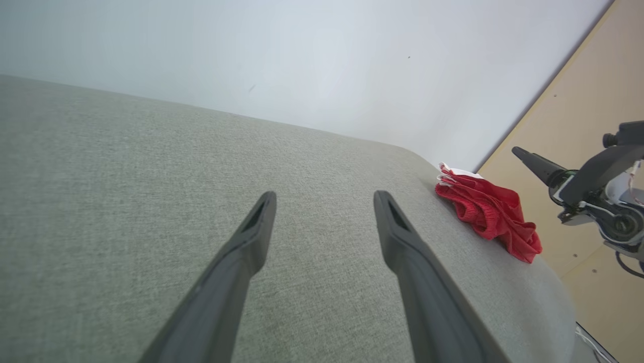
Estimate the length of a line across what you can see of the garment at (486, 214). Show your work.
Real size ≈ 8.1 cm
Edge pixels: (476, 232), (503, 187)
Size in the image = sqrt((503 - 476)^2 + (232 - 187)^2) = 52 px
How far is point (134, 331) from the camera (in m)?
0.103
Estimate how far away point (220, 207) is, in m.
0.180
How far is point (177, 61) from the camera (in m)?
0.415
